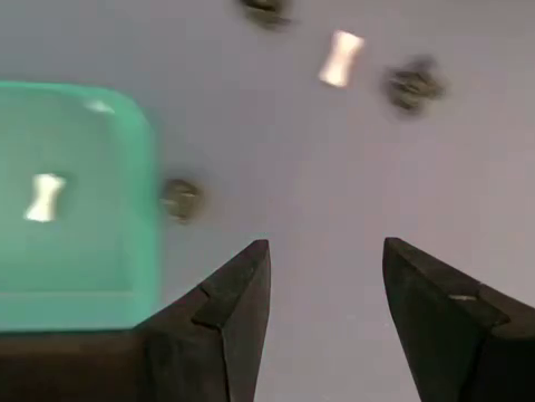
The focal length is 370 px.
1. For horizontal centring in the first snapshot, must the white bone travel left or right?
right
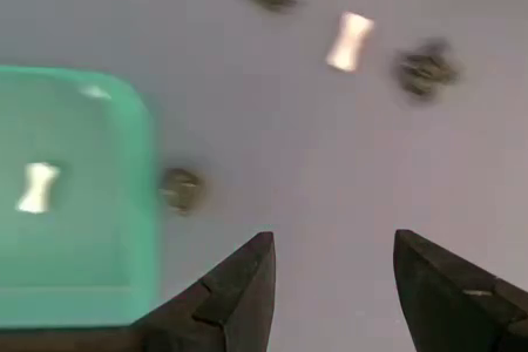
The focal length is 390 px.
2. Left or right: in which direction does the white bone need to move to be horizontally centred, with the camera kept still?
right
